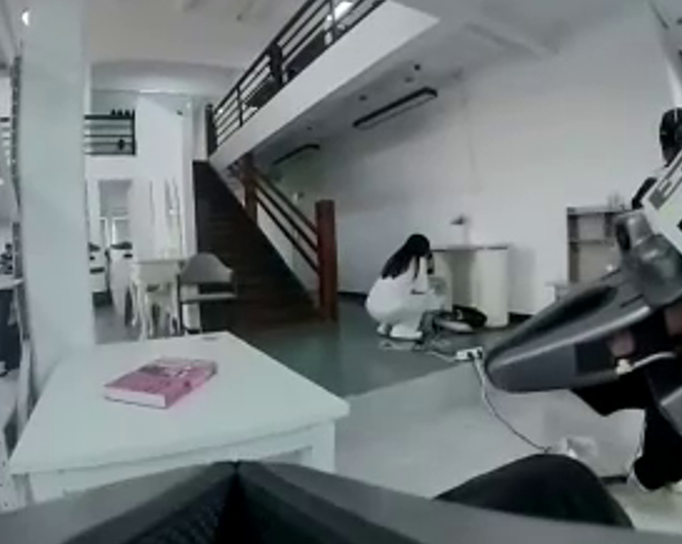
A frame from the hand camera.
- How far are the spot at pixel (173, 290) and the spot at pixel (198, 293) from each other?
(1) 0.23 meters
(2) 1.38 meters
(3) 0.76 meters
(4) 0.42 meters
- 1
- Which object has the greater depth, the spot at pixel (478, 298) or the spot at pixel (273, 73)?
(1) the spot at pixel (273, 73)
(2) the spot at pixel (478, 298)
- 1
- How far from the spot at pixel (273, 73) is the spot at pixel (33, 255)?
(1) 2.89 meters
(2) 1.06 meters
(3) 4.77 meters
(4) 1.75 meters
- 3
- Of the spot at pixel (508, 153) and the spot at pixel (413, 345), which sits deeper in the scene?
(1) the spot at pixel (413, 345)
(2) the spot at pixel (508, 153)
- 2
